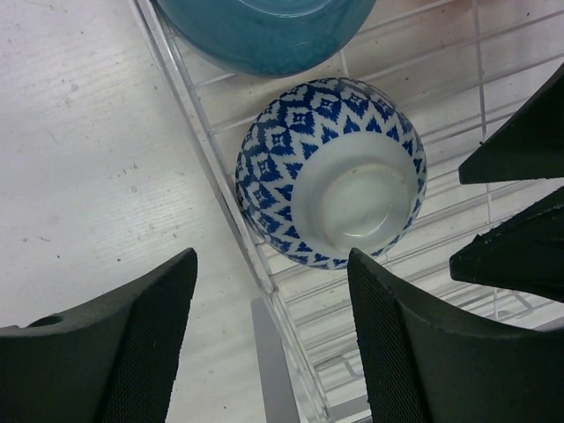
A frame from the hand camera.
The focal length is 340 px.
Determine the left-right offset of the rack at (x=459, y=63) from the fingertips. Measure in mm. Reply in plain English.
The side offset from the fingertips to the rack at (x=459, y=63) works out to 137 mm right.
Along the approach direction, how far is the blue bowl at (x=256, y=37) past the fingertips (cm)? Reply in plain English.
The axial distance from the jaws to the blue bowl at (x=256, y=37) is 7.0 cm.
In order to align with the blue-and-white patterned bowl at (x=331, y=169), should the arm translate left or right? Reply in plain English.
To reach the blue-and-white patterned bowl at (x=331, y=169), the hand has to go right.
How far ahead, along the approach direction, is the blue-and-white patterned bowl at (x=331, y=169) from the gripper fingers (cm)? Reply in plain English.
Measured along the approach axis, the fingertips are short of the blue-and-white patterned bowl at (x=331, y=169) by 4.1 cm.
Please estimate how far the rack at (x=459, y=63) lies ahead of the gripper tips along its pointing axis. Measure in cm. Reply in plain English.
Counting only the direction the gripper points, the rack at (x=459, y=63) is ahead of the jaw tips by 17.0 cm.
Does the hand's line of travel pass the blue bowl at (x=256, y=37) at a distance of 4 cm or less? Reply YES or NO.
NO.
